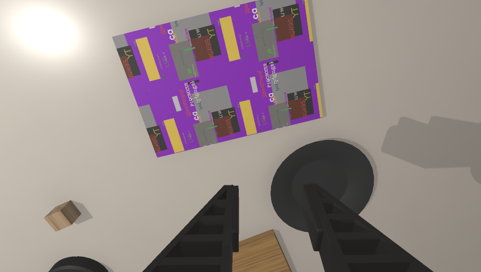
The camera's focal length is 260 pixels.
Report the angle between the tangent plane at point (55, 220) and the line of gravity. 90°.
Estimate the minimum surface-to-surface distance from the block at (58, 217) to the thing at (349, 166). 26cm.
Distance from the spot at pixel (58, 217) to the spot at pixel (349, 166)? 38cm.
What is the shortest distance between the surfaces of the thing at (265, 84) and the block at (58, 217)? 14cm.
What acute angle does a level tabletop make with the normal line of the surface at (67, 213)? 1°.
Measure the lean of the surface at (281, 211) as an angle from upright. 77°.
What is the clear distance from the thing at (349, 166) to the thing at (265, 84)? 3cm.
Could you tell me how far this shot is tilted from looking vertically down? 19°.
